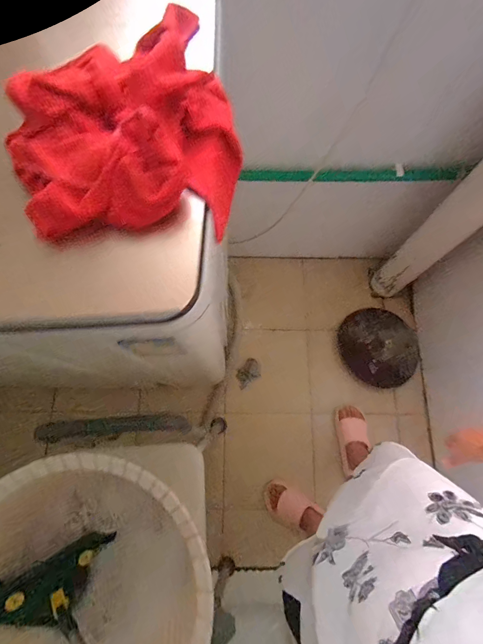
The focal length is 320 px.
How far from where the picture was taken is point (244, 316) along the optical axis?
118.4 cm

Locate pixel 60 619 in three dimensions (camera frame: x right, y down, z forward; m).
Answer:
(-0.316, 0.520, 0.550)

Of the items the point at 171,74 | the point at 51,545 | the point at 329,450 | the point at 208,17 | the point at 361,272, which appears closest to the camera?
the point at 171,74

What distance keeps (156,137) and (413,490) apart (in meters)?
0.640

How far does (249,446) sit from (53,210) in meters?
0.993

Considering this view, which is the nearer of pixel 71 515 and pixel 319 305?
pixel 71 515

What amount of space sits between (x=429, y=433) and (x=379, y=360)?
29.2cm

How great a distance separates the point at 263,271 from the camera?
1234 millimetres

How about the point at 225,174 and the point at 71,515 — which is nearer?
the point at 225,174

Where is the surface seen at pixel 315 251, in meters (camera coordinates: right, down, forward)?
(0.306, -0.294, 1.332)

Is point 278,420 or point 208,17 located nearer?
point 208,17

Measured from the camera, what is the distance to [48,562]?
0.590 m

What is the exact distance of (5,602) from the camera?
537 millimetres

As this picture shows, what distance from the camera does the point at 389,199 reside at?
1005mm

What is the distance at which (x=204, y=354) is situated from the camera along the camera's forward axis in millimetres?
1072

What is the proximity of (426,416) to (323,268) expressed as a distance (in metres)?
0.650

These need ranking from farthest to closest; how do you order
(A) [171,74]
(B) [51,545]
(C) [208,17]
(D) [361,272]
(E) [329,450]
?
(D) [361,272] → (E) [329,450] → (B) [51,545] → (C) [208,17] → (A) [171,74]

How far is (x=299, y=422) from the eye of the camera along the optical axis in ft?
3.639

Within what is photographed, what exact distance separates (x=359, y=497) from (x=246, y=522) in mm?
583

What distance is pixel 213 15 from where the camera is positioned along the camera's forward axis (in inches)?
13.32

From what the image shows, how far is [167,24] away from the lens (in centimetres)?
29.5

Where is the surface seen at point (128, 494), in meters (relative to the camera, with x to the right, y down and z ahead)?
(-0.242, 0.370, 0.677)

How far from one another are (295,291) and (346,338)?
263 millimetres
